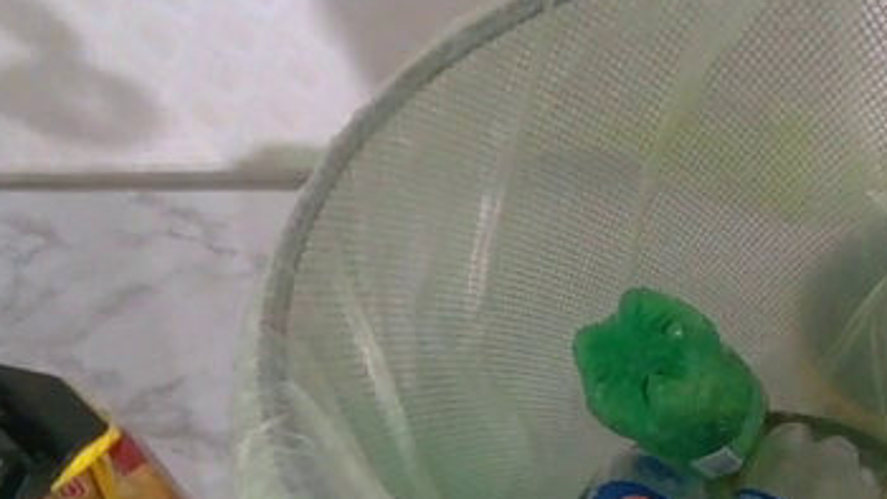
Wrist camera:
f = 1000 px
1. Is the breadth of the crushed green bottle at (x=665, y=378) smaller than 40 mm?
No.
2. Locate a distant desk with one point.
The camera can't see the distant desk from here.
